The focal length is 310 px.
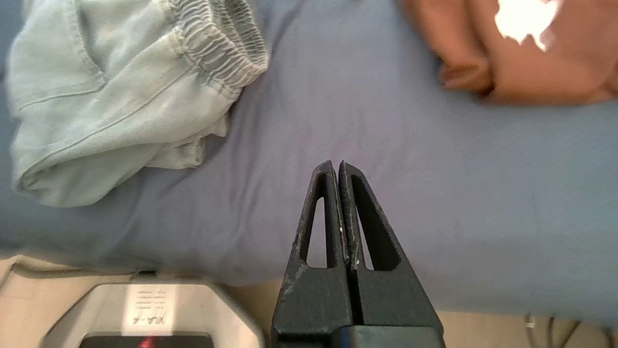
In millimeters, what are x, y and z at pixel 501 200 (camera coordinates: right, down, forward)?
(177, 24, 280)

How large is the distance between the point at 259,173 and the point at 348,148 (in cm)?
9.2

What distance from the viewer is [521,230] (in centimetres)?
27.5

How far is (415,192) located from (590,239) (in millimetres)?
157

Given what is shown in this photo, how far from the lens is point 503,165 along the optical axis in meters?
0.285

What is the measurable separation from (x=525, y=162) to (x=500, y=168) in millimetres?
23

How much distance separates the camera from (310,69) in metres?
0.320

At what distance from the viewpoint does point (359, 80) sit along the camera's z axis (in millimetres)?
314

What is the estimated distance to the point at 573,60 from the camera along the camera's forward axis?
0.259 m

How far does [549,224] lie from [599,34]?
0.167 metres

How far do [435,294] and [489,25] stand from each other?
25.2 centimetres

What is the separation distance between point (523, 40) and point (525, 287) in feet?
0.722

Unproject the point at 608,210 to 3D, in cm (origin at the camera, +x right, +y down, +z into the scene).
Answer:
(26.6, 3.2, 26.9)

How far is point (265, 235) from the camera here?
1.005ft

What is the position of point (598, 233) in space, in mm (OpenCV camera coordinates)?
(256, 53, 267)

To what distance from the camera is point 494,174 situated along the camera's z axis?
0.932 feet

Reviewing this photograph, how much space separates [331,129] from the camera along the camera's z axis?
0.307 meters

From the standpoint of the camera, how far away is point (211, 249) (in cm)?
31.6
